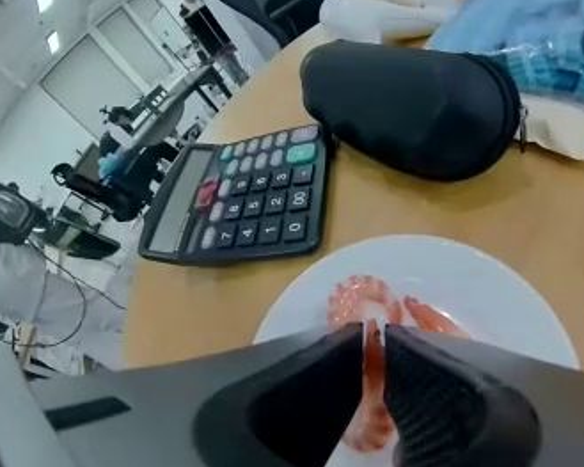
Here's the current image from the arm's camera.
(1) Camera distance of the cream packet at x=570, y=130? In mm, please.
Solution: About 86mm.
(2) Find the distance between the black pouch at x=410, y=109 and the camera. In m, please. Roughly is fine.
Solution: Its depth is about 0.10m.
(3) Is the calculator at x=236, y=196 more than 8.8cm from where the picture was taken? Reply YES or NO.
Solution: YES
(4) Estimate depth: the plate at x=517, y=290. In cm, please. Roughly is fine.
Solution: Close to 8cm.
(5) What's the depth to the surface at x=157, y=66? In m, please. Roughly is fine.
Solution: The surface at x=157, y=66 sits about 4.45m away.
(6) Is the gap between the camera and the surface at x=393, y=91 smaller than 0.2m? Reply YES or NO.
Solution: YES
